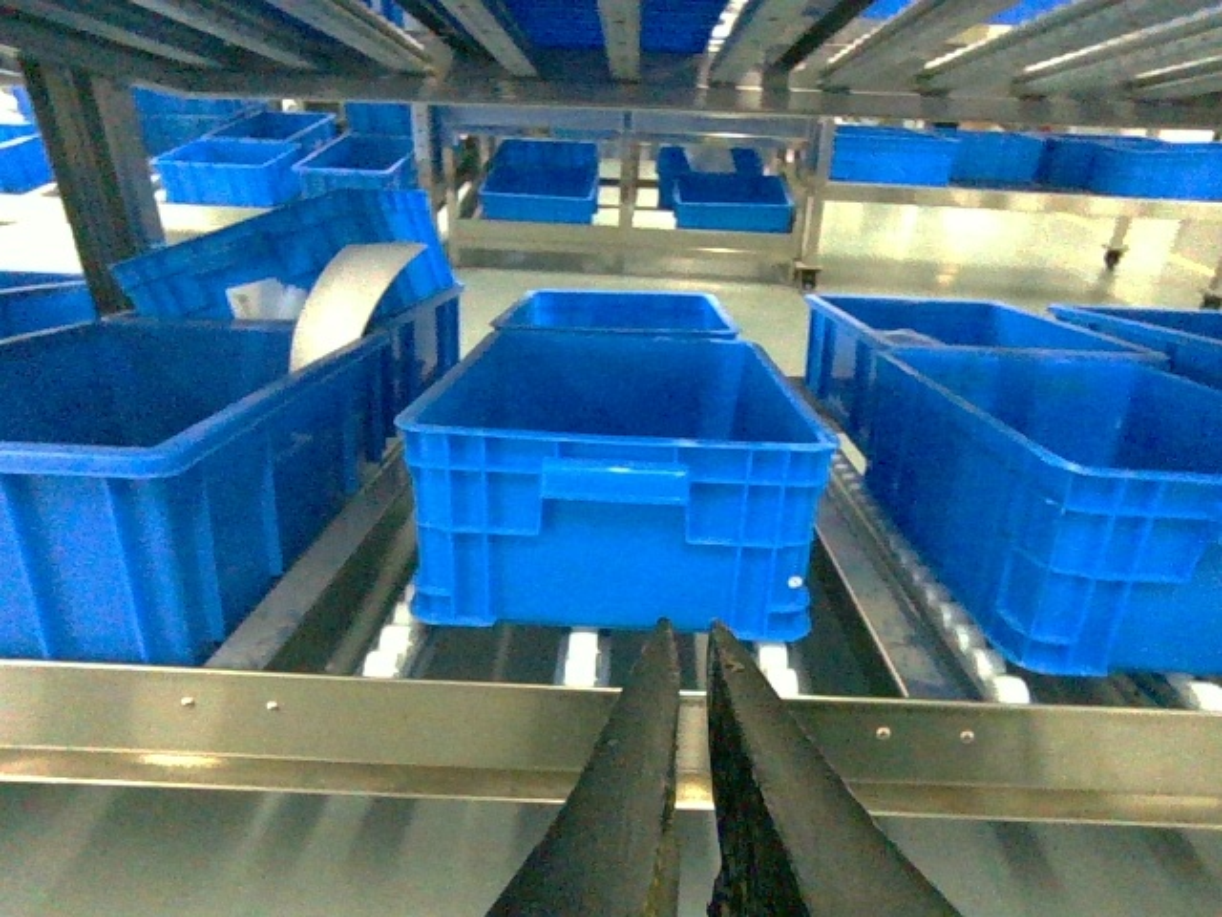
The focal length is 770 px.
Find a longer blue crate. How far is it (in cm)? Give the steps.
Pixel: (608, 478)
Opposite edges: (412, 474), (820, 493)
Size in pixels = sqrt((820 - 412)^2 + (493 - 474)^2) = 408 px
Actual size ≈ 29.6 cm
Depth = focal length * actual size / size in pixels = 770 * 29.6 / 408 = 55.9 cm
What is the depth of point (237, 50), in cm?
106.7
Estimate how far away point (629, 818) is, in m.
0.07
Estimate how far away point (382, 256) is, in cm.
89.4
